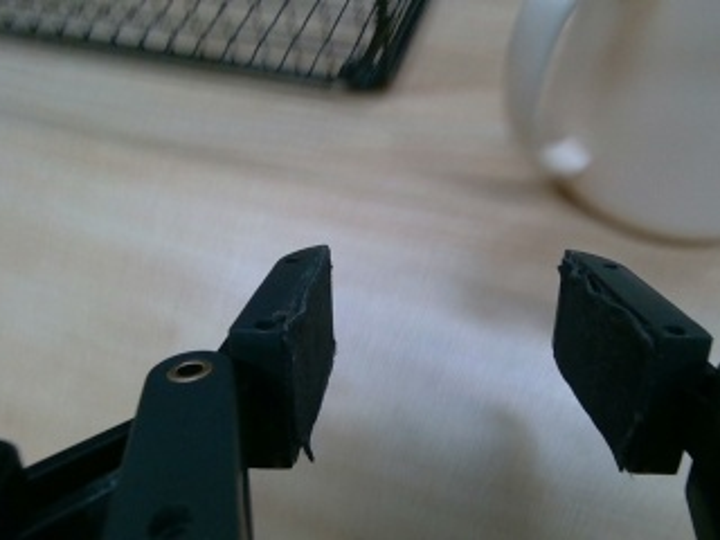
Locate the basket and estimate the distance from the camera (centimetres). [266, 39], 22.3 cm
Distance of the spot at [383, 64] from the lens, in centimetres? 20.2 cm
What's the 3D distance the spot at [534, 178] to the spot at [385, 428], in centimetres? 10.3 cm
